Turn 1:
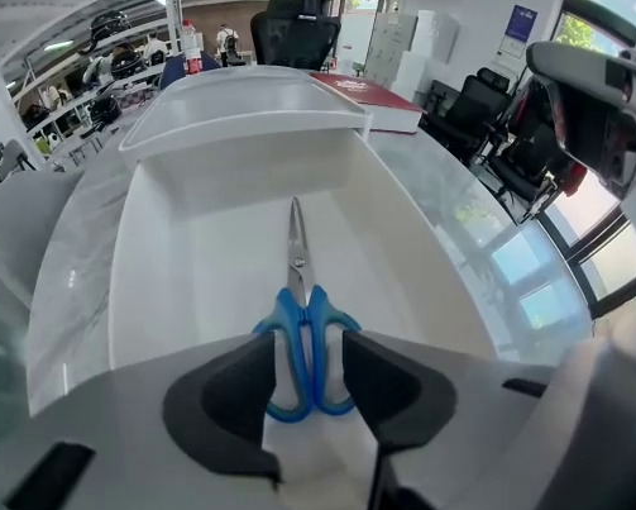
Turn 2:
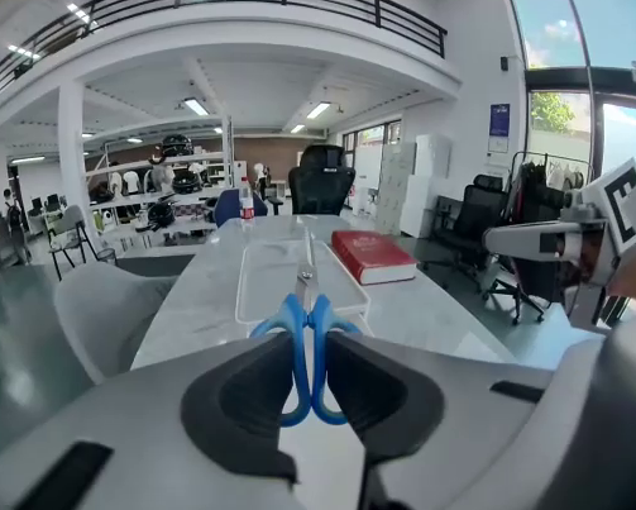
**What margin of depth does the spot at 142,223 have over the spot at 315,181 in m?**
0.565m

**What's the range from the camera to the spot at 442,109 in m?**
2.403m

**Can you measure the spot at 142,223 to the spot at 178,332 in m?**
2.464m

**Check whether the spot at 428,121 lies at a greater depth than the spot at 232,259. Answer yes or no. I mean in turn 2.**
yes

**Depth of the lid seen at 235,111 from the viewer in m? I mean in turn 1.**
0.120m

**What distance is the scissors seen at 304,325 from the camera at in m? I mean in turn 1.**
0.112m

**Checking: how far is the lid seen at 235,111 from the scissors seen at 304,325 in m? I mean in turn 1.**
0.168m

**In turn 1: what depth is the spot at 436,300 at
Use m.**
0.105m

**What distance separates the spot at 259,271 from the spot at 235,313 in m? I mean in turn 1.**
0.033m

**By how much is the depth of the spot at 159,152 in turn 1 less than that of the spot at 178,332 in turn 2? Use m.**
0.201m

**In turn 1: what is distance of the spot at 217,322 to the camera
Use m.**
0.110m

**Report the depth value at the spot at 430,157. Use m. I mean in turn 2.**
2.588m

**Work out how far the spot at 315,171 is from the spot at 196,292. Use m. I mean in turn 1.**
0.137m

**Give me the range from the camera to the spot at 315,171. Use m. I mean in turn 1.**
0.162m

